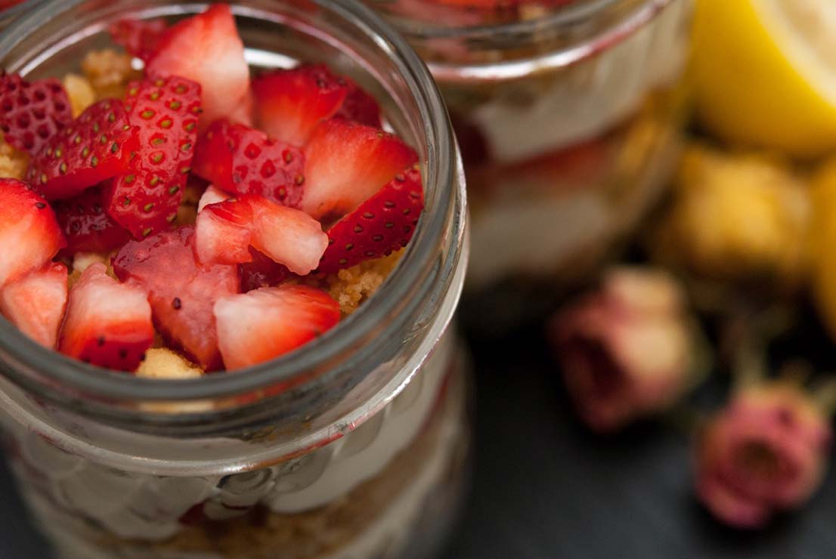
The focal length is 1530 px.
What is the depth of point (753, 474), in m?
0.277
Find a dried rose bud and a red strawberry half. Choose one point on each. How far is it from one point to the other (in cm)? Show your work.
Dried rose bud: at (625, 347), depth ≈ 28.6 cm
Red strawberry half: at (156, 155), depth ≈ 20.5 cm
Gap in the image plane ≈ 8.0 cm
Depth gap = 28.6 - 20.5 = 8.1 cm
Distance = sqrt(gap in the image plane^2 + depth gap^2) = sqrt(8.0^2 + 8.1^2) = 11.4 cm
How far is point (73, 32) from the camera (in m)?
0.229
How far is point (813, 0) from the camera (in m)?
0.285
